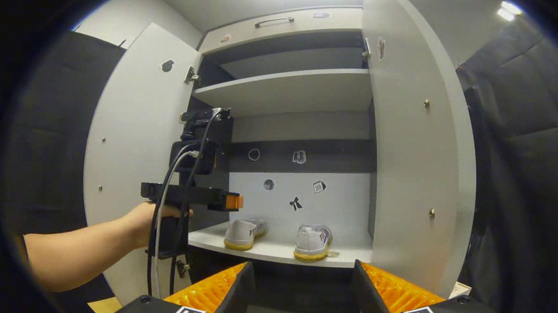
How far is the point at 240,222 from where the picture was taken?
435 millimetres

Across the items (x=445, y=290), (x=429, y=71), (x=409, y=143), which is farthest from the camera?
(x=409, y=143)

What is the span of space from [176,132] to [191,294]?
46.7 cm

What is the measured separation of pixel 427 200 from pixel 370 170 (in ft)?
1.625

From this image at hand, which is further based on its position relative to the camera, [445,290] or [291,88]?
[291,88]

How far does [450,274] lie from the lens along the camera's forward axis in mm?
68

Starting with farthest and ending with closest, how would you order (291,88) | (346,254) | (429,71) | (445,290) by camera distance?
1. (291,88)
2. (346,254)
3. (429,71)
4. (445,290)

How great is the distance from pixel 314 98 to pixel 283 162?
0.260m

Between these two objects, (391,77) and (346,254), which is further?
(346,254)

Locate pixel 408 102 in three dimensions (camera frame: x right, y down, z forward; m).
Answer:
(0.124, -0.066, 0.163)

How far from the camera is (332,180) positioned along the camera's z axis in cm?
61.8

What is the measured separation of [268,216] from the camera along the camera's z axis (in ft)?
2.160

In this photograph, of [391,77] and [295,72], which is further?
[295,72]

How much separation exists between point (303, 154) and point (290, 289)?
19.12 inches

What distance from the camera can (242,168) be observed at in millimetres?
719

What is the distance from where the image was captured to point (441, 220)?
0.308 ft

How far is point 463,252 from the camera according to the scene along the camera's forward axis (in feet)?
0.224

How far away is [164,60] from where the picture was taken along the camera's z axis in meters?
0.396

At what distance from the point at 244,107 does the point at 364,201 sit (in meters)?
0.520

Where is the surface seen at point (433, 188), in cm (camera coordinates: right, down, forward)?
(11.0, 2.3, 11.2)

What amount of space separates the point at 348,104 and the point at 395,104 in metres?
0.395

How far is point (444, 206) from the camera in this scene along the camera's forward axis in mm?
92

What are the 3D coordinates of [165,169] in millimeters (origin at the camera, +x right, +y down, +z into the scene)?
(-274, 25, 432)
